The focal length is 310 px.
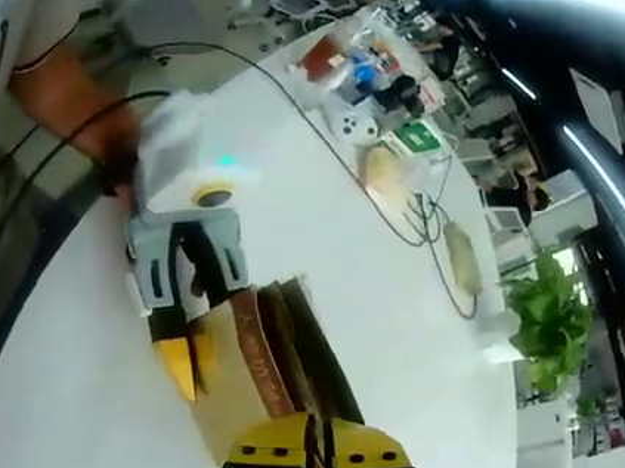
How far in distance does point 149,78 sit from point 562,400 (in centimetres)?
388.8

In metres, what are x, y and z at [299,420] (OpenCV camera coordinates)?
(-0.005, 0.062, 0.093)

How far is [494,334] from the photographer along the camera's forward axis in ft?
2.272

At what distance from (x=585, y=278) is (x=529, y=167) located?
217.7 cm

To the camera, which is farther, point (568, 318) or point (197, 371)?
point (568, 318)

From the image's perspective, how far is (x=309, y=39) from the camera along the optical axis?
0.773 meters

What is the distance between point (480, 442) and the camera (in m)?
0.521

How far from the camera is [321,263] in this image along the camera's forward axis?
0.414 m

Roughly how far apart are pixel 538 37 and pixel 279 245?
5.248m

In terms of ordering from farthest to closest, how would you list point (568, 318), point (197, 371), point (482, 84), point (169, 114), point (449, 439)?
point (482, 84)
point (568, 318)
point (449, 439)
point (197, 371)
point (169, 114)

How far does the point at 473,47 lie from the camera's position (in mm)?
4573

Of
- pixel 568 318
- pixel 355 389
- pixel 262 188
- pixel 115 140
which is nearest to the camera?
pixel 115 140

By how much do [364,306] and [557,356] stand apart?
52.1 cm

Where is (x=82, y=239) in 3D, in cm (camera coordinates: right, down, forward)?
(-19.7, -0.1, 21.6)

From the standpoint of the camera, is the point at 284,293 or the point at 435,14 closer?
the point at 284,293

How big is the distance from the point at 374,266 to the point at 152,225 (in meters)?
0.373

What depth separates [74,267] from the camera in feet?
0.665

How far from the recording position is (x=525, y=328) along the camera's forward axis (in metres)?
0.589

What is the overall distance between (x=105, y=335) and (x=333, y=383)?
0.191 metres

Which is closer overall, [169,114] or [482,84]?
[169,114]

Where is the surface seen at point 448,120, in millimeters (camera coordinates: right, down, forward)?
(2617, -2307, 5505)

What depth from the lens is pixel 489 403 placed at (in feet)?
2.056

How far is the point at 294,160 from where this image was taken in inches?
18.67
